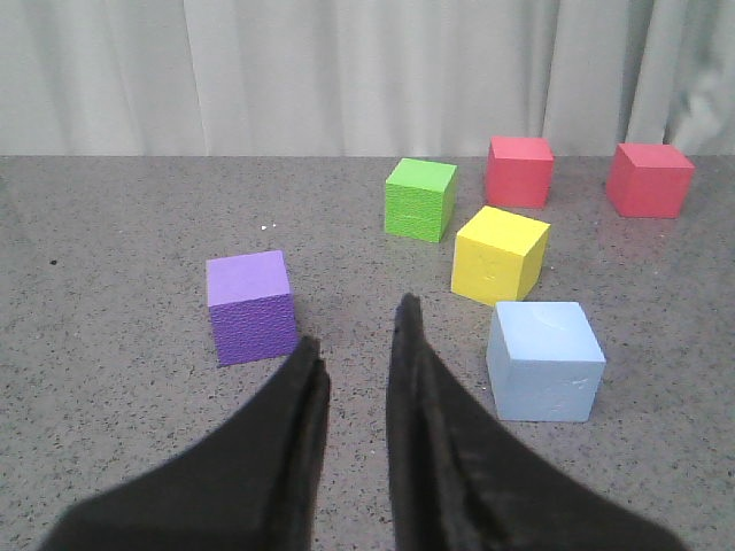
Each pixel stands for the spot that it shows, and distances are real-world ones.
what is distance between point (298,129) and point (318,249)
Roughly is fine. Roughly 23 centimeters.
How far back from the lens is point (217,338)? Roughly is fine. Roughly 42 centimeters.
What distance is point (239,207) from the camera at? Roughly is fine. It's 64 centimeters away.
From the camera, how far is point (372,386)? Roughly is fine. Somewhere near 42 centimeters.
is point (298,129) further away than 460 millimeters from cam Yes.
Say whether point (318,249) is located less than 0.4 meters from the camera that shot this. No.
